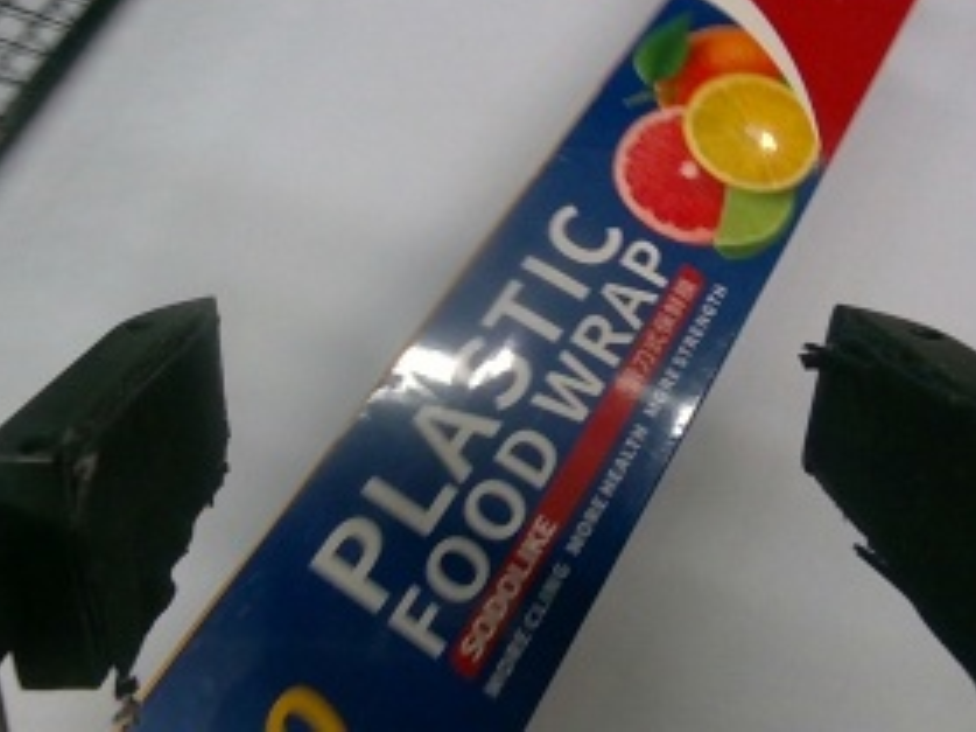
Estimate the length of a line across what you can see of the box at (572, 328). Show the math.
Physical size ≈ 5.0 cm
Endpoints: (477, 256), (692, 418)
Size in pixels = √((692 − 477)² + (418 − 256)²) = 269 px
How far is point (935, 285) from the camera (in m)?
0.21
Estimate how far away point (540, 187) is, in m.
0.16
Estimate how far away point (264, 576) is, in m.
0.12
